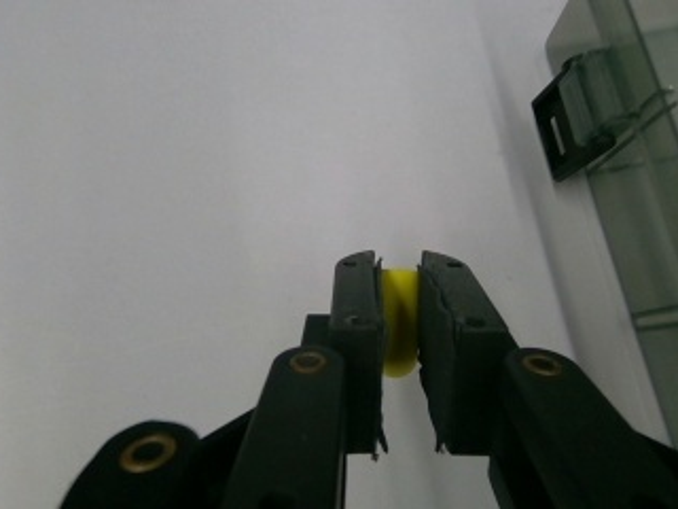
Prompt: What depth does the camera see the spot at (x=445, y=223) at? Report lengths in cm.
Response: ~14.3 cm

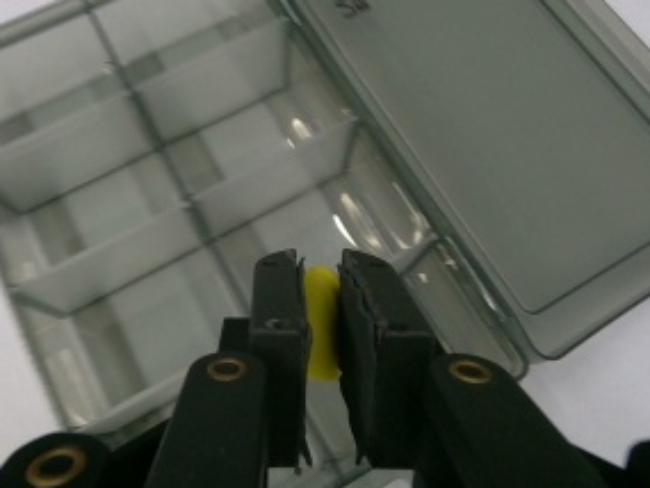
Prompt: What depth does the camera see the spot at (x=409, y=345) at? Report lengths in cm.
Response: ~6.8 cm

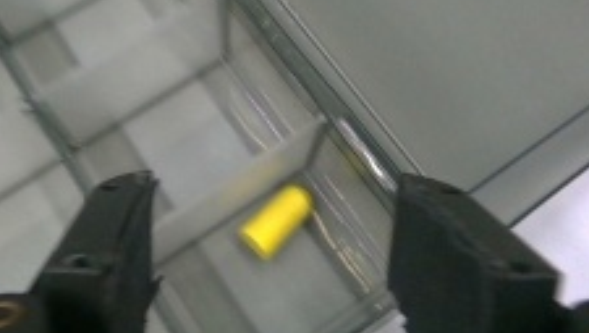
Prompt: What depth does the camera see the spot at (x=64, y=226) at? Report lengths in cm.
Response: ~17.5 cm

